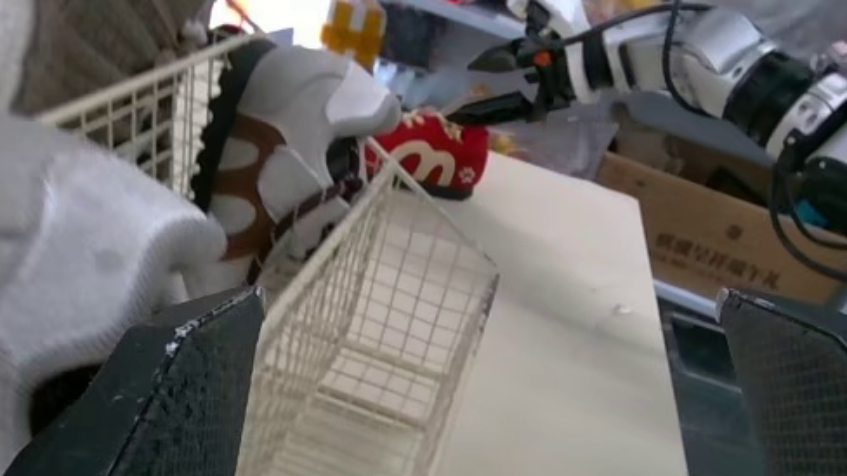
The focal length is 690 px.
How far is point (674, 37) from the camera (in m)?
0.491
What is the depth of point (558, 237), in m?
0.637
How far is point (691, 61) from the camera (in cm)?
48.5
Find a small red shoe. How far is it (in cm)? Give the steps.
Pixel: (438, 152)
Edges: (420, 185), (444, 116)
Span in pixels = sqrt((444 - 420)^2 + (185 - 116)^2) = 73 px
True span: about 6.5 cm
Depth = focal length * true span / span in pixels = 690 * 6.5 / 73 = 61.4 cm
